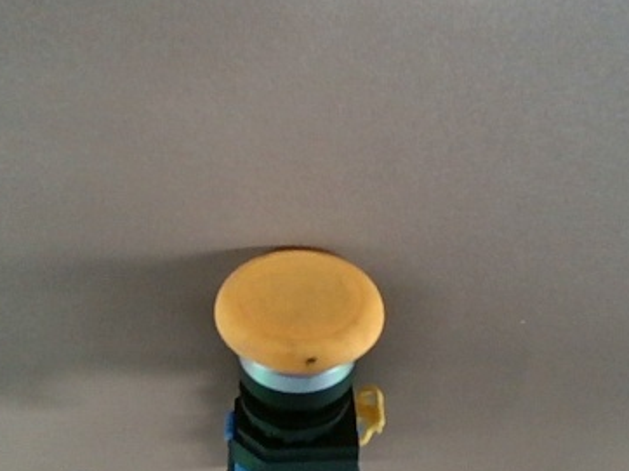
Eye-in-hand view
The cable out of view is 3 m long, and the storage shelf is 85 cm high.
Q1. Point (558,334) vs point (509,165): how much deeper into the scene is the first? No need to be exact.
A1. 3 centimeters

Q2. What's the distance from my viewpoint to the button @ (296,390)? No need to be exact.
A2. 15 centimeters

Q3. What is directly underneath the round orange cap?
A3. A silver ring

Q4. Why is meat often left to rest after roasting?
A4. Resting lets the juices settle back through the meat so it stays moist when cut.

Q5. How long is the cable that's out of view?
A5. 3 m

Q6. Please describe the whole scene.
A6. A round, orange-yellow mushroom-shaped cap sits on a silver collar and a dark base at the bottom of the view. Small blue and yellow parts show at the sides of the base. Behind it is a plain grey-brown surface with a soft shadow to the left.

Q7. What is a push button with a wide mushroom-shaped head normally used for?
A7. It is normally pressed by hand to start, stop or signal a machine.

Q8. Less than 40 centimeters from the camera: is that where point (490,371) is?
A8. Yes

